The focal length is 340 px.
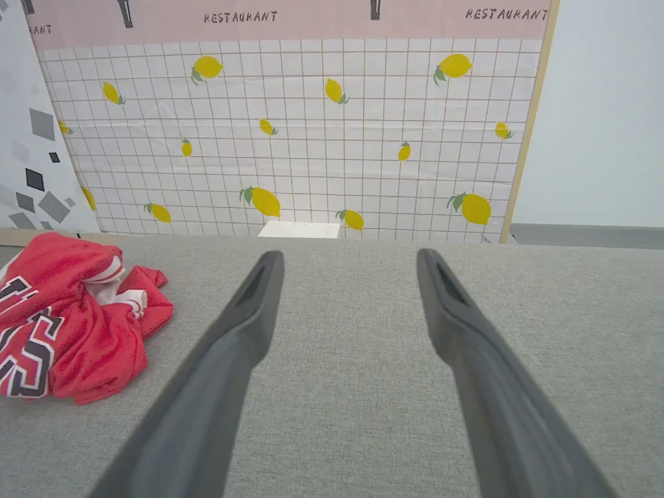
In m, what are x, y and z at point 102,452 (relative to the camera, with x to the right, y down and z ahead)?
(-0.148, 0.131, 0.218)

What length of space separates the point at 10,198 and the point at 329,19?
120.0cm

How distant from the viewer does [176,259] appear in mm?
430

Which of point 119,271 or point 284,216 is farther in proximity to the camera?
point 284,216

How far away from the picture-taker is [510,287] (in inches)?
13.88

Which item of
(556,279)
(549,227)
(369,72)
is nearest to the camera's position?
(556,279)

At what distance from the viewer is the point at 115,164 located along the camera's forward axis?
39.49 inches

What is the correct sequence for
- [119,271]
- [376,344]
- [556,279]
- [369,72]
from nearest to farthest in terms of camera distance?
[376,344]
[119,271]
[556,279]
[369,72]

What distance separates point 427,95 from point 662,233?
990 mm

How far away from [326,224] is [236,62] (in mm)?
481

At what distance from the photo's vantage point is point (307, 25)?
0.760 metres

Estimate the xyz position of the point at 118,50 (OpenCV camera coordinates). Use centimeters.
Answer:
(-54.4, -50.5, 83.3)

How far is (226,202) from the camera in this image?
3.356 feet

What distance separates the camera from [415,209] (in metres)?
0.960

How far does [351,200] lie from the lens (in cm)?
97.1

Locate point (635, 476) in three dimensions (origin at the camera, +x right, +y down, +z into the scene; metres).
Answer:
(0.178, 0.134, 0.190)

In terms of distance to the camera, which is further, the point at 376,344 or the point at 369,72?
the point at 369,72

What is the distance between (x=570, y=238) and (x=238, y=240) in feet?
3.830

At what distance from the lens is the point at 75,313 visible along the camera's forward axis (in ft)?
0.879

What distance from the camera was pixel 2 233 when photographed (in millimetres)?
1212

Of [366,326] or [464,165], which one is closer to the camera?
[366,326]

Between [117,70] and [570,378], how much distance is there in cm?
110.9

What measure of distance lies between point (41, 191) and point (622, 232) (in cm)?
194.2
